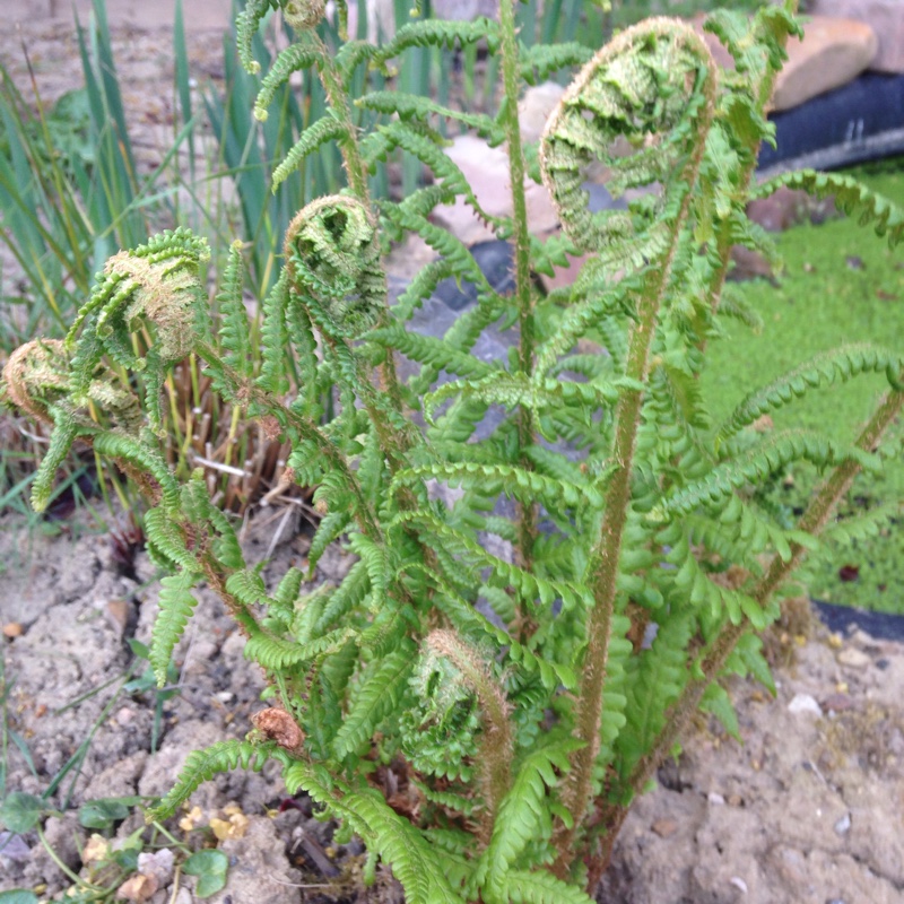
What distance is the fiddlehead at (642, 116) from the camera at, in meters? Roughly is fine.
About 0.57 meters.
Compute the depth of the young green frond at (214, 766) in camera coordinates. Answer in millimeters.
I'd say 669 millimeters.
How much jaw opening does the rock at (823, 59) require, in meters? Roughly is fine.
Something like 0.09 meters.
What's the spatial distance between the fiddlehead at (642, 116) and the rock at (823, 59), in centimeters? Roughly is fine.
Straight line: 137 centimeters.
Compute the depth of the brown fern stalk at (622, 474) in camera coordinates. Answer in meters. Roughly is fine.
Estimated at 0.66 meters.
